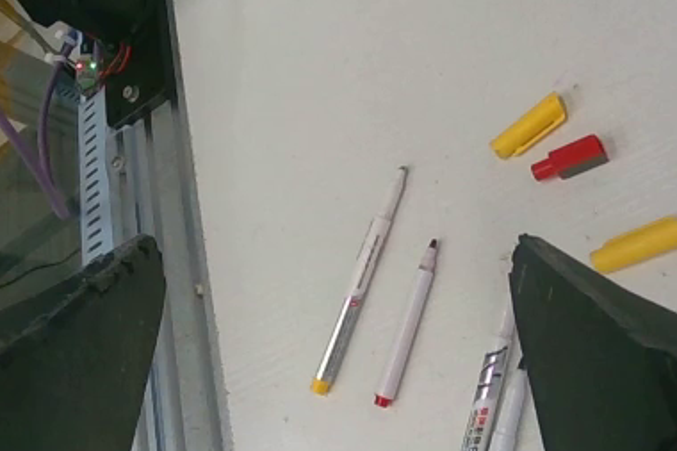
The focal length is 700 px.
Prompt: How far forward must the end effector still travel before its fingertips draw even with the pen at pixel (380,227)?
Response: 13.5 cm.

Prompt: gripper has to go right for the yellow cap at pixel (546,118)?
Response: Yes.

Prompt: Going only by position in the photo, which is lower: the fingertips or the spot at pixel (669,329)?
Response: The spot at pixel (669,329).

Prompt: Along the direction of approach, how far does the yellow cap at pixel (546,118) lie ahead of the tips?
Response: 15.5 cm.

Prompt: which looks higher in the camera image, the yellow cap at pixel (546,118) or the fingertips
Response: The yellow cap at pixel (546,118).

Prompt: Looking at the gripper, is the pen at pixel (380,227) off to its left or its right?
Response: Right.

